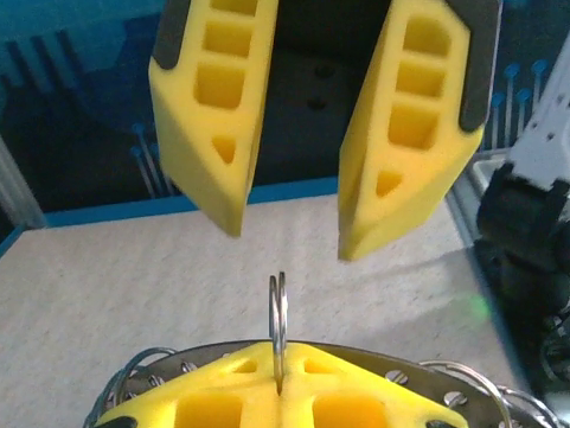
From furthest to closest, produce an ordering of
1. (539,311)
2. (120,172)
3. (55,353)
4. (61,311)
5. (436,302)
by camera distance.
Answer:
(120,172), (61,311), (55,353), (436,302), (539,311)

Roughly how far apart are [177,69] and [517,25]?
2.133 feet

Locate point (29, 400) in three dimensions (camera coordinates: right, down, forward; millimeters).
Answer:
(-274, 199, 489)

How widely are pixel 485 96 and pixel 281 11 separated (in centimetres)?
6.9

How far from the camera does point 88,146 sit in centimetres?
77.1

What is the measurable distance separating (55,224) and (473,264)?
695 millimetres

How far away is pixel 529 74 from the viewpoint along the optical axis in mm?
647

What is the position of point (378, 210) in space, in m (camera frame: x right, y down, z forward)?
(0.019, -0.001, 0.097)

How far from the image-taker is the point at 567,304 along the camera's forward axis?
434 millimetres

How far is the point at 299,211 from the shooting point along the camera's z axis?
2.262ft

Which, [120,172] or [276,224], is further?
[120,172]

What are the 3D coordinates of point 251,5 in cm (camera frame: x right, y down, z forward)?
(-0.8, -5.0, 11.0)

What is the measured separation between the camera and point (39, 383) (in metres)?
0.506

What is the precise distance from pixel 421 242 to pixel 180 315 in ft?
1.011

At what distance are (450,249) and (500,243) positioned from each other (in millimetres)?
148

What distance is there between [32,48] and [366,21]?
2.307 ft

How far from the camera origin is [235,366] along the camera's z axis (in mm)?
81

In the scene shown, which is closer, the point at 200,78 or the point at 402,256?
the point at 200,78

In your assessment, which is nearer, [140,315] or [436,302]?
[436,302]

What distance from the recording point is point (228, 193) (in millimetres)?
94

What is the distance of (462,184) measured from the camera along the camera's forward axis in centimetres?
66.5

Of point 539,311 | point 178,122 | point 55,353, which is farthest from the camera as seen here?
point 55,353

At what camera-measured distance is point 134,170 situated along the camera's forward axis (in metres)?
0.791
